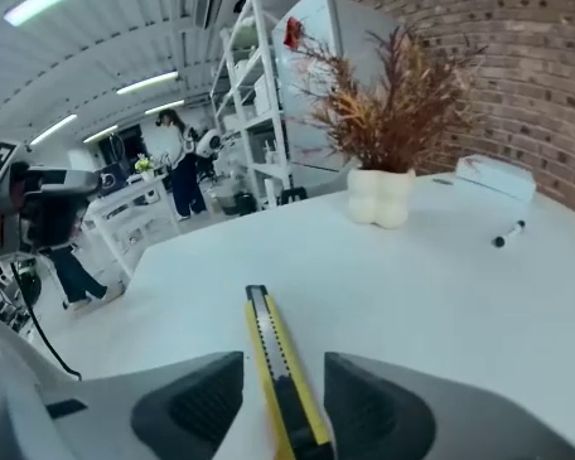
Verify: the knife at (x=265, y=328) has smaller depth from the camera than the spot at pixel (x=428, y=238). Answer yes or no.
Yes.

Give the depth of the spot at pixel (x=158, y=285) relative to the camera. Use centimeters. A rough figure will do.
22

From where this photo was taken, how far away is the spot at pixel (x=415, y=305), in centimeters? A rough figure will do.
15

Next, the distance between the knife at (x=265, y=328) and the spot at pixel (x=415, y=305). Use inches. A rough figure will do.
6

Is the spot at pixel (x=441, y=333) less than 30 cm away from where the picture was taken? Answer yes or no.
Yes.

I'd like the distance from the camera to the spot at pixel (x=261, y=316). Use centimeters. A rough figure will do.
15

